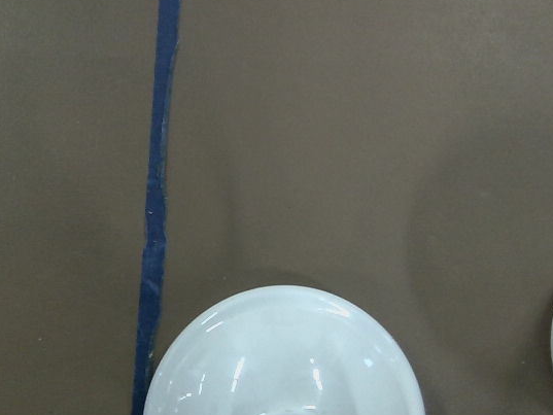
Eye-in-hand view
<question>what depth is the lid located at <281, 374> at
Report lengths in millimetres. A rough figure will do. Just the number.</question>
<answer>192</answer>
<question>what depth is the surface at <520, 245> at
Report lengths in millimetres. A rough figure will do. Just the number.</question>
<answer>212</answer>
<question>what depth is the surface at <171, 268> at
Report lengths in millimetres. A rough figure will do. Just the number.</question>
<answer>204</answer>
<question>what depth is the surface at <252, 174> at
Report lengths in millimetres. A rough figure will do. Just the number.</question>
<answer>209</answer>
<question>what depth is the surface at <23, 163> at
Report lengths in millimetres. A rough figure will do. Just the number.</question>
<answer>206</answer>
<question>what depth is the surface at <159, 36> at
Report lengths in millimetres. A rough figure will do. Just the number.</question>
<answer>213</answer>
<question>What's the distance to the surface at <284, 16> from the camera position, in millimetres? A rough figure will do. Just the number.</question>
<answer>217</answer>
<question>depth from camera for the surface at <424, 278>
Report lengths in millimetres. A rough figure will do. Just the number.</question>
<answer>209</answer>
